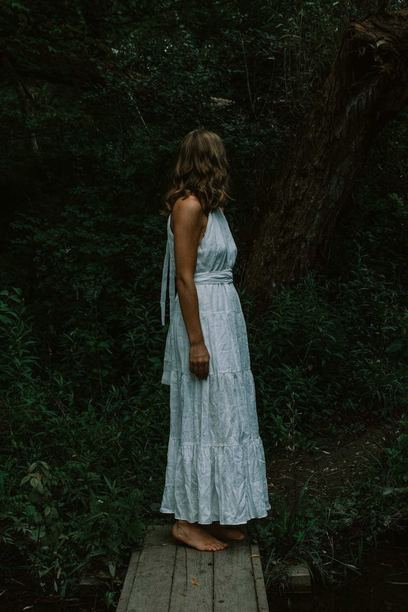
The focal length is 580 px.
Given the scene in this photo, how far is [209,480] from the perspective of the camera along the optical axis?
2963 millimetres

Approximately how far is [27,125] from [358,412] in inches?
323

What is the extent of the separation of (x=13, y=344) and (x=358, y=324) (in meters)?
3.33

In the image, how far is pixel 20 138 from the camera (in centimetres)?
859

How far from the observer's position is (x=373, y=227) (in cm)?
709

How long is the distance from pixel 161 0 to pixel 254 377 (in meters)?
6.58

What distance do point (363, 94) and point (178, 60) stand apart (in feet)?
8.22

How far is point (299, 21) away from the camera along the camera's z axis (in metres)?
6.95

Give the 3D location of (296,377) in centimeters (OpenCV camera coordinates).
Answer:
(79, 61, 497)

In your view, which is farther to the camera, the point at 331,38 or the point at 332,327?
the point at 331,38

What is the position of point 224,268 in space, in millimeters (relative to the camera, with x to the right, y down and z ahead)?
(110, -204, 3152)

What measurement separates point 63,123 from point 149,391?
441cm

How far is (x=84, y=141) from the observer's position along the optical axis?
354 inches

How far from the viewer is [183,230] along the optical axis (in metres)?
2.93

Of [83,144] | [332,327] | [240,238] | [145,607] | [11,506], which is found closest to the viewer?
[145,607]

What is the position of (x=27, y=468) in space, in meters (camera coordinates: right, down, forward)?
(-1.10, 1.02, 3.61)

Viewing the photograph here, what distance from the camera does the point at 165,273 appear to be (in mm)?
3357

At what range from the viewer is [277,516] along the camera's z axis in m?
3.61

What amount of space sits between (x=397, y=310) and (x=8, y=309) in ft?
12.5

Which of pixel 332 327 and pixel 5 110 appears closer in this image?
pixel 332 327

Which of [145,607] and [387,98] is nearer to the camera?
[145,607]

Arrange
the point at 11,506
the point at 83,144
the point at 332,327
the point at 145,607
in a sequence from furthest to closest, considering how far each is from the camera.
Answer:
1. the point at 83,144
2. the point at 332,327
3. the point at 11,506
4. the point at 145,607

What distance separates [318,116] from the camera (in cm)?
590
